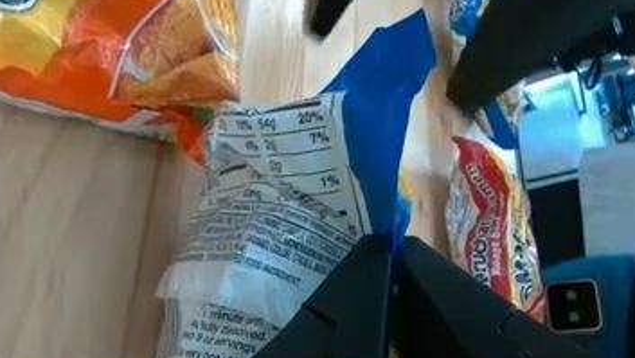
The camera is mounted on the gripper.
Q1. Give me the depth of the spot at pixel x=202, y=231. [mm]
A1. Somewhere near 125 mm.

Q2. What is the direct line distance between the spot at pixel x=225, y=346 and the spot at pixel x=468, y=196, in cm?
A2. Best guess: 28.5 cm.

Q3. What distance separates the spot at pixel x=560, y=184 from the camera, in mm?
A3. 2081 mm, roughly.

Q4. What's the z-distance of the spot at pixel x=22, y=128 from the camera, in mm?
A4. Approximately 176 mm.

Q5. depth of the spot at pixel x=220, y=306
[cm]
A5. 11.1 cm.

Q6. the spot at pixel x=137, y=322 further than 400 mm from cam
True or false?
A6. false

